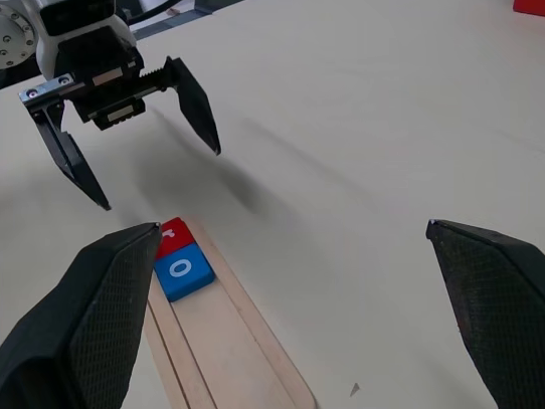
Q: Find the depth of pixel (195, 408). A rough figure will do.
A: It's roughly 19 centimetres from the lens.
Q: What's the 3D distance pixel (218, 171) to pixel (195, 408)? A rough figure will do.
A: My estimate is 19 centimetres.
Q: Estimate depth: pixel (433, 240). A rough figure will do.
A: 10 centimetres, roughly.
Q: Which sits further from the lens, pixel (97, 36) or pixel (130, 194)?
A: Pixel (130, 194), it's more distant.
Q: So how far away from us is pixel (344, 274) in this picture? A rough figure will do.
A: It's about 24 centimetres away.
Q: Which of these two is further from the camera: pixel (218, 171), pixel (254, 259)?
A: Pixel (218, 171) sits farther back.
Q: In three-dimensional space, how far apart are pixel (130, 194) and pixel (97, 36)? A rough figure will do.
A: Estimated: 14 centimetres.
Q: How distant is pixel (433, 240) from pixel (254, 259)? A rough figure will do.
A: Straight line: 17 centimetres.
